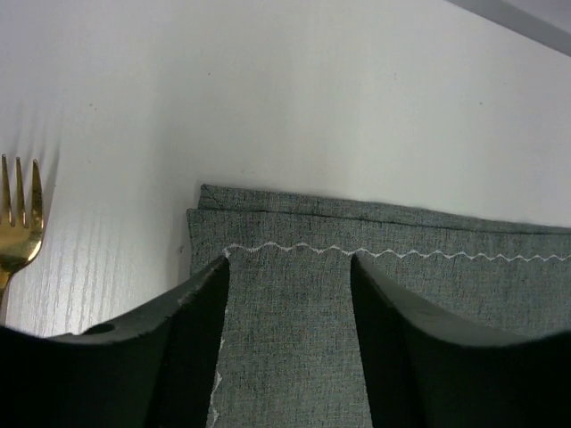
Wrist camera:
Operator: Determine whether the gold fork located at 19,219 or the point at 528,106 is closer to the camera.
Options: the point at 528,106 | the gold fork located at 19,219
Robot: the gold fork located at 19,219
Operator: What depth would a depth sensor at the camera report for the point at 69,136?
Options: 3 in | 7 in | 10 in | 5 in
Robot: 7 in
Operator: Tell me the distance from the viewpoint to the point at 435,212.
Options: 16 in | 26 in | 10 in | 7 in
Robot: 10 in
Operator: What distance is the point at 136,22 from the camera at?
Options: 20 in | 12 in | 4 in | 7 in
Robot: 7 in
Operator: camera to the point at 406,259 longer than camera to the point at 187,51?
Options: No | Yes
Robot: Yes
Operator: What's the camera depth reading for the point at 121,216?
Options: 7 in | 4 in
Robot: 7 in
